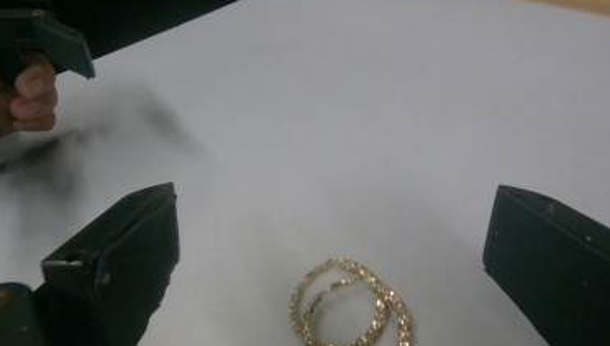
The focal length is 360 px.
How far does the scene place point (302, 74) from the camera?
12.05 inches

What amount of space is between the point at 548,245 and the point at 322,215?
0.430 ft

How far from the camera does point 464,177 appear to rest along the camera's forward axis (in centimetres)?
20.1

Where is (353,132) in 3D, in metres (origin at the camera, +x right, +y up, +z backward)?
(0.033, 0.028, -0.243)

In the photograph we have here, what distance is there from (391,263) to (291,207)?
6.4 centimetres

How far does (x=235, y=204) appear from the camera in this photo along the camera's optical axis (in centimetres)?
21.4

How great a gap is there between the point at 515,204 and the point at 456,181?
0.413 ft

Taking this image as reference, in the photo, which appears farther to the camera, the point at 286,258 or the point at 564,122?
the point at 564,122

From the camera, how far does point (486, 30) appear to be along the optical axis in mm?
308

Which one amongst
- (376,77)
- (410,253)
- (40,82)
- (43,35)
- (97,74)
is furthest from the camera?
(97,74)

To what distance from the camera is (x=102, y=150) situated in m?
0.275

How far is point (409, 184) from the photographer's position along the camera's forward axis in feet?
0.669

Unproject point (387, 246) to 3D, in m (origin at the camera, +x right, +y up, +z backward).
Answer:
(0.041, -0.037, -0.178)

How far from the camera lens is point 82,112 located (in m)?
0.321

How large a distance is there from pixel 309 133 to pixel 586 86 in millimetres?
184

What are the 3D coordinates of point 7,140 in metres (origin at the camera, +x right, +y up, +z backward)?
(-0.265, 0.029, -0.308)

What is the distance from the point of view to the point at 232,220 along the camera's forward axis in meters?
0.205

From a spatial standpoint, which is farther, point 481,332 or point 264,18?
point 264,18

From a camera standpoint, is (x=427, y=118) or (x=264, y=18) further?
(x=264, y=18)

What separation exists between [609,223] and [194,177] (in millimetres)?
227

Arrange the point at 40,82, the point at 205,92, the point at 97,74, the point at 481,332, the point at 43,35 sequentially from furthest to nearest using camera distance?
the point at 97,74, the point at 205,92, the point at 40,82, the point at 43,35, the point at 481,332

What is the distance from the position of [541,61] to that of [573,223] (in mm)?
245

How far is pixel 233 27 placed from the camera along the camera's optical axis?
405 millimetres
